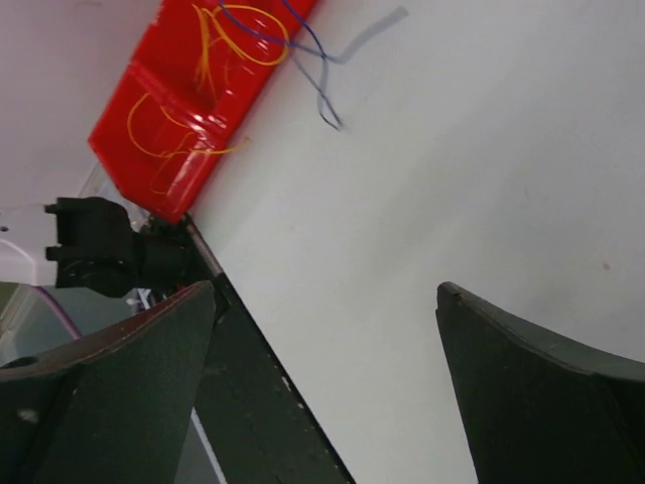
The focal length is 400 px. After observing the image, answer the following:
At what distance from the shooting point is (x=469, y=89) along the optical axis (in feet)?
1.05

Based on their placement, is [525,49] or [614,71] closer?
[614,71]

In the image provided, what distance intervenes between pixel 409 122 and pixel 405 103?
0.067 feet

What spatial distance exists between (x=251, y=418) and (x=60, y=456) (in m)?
0.34

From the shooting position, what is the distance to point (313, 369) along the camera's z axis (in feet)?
1.17

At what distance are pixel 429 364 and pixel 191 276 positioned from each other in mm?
291

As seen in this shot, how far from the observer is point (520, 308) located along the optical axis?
27.2 centimetres

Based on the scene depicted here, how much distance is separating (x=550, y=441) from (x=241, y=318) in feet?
1.20

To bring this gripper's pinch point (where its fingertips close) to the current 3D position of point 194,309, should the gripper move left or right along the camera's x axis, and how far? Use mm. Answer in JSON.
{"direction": "left", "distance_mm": 41}

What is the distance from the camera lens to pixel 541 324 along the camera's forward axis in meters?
0.26

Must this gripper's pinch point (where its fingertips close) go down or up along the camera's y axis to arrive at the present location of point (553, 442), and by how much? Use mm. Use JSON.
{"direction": "down", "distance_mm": 20}

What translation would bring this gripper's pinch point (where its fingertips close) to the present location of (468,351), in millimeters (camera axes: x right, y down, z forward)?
(43, 14, -34)

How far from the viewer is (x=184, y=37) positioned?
501 mm

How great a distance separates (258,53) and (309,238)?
0.21 meters

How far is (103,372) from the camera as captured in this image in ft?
0.25

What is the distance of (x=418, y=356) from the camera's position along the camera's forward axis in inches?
12.02

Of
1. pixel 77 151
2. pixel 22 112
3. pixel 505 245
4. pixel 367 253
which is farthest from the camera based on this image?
pixel 77 151

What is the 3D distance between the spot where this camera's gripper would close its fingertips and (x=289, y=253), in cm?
24.8

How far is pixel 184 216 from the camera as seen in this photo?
491 mm

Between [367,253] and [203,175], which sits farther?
[203,175]

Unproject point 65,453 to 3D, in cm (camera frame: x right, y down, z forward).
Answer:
(-4.5, 3.6, 6.7)

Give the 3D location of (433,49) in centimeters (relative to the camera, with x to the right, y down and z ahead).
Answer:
(9.5, -17.3, 34.6)

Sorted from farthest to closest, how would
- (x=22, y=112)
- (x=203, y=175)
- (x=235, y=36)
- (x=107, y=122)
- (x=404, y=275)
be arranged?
(x=22, y=112) → (x=107, y=122) → (x=203, y=175) → (x=235, y=36) → (x=404, y=275)

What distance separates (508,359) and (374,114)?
0.32 metres

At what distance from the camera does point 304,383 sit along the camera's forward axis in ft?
1.17

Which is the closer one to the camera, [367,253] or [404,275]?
[404,275]

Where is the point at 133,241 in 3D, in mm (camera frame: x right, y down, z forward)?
(-202, -4, 410)
